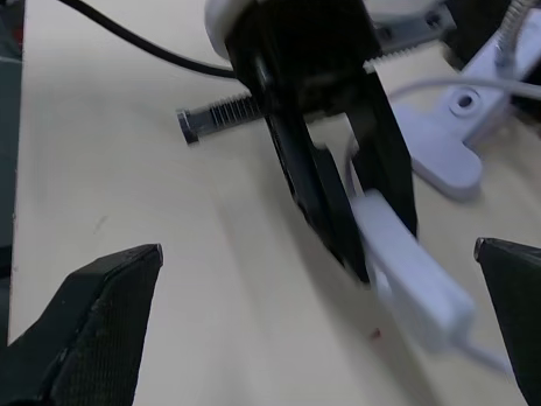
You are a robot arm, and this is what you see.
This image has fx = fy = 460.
From the lens, the point at (x=136, y=266) is about 0.087 meters away.
The point at (x=18, y=216) is at a depth of 0.255 meters.
Between the point at (x=77, y=109) and the point at (x=180, y=209), the one closer to the camera is the point at (x=180, y=209).
